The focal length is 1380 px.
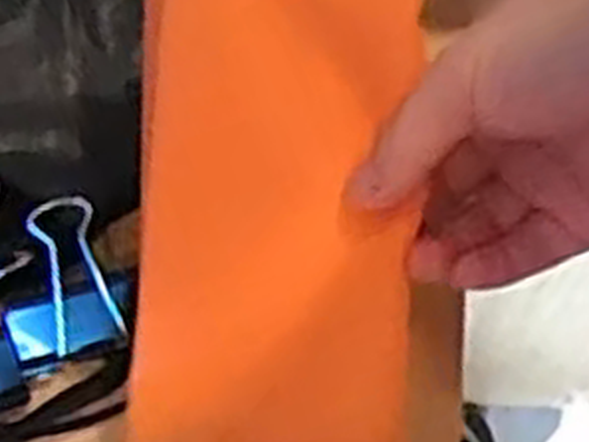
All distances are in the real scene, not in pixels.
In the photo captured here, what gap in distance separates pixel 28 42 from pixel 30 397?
12.6 cm

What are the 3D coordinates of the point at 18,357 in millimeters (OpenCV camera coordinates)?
(-91, 45, 458)

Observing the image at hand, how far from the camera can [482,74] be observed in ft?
1.282

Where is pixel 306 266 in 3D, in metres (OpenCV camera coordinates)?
(0.004, 0.014, 0.427)

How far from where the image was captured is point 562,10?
377 millimetres

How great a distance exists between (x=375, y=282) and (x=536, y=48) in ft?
0.301

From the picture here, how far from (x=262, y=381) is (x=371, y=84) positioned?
3.85 inches

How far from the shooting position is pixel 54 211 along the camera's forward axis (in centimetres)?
44.2

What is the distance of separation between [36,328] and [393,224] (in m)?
0.125

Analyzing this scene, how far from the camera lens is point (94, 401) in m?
0.461

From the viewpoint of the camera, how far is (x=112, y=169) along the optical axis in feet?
1.563

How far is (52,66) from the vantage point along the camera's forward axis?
48.9 centimetres

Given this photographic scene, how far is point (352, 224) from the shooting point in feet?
1.405

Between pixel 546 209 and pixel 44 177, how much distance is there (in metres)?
0.169

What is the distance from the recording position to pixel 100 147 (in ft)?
1.573

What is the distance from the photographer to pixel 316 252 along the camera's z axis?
42.8cm

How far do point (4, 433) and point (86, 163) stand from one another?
9.4 centimetres

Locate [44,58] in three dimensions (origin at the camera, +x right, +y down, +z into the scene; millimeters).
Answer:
(-89, -58, 490)
